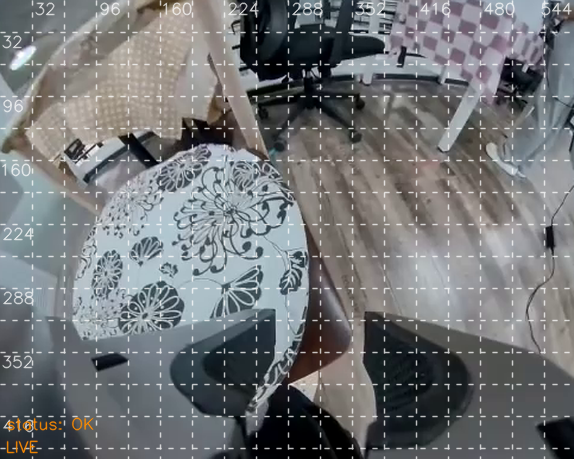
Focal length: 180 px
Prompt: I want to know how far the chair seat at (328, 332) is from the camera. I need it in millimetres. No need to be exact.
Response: 169 millimeters.

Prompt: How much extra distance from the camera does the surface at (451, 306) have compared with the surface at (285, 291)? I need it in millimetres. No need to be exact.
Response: 296 millimeters.

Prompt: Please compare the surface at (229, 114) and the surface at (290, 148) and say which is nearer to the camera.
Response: The surface at (290, 148).

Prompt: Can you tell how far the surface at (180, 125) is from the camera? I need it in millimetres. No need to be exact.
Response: 460 millimeters.

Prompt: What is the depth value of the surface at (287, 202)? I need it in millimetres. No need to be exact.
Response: 183 millimeters.

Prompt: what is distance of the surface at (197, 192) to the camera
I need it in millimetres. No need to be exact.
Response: 229 millimeters.

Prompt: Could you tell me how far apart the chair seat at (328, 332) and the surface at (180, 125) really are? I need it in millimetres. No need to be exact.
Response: 621 millimeters.

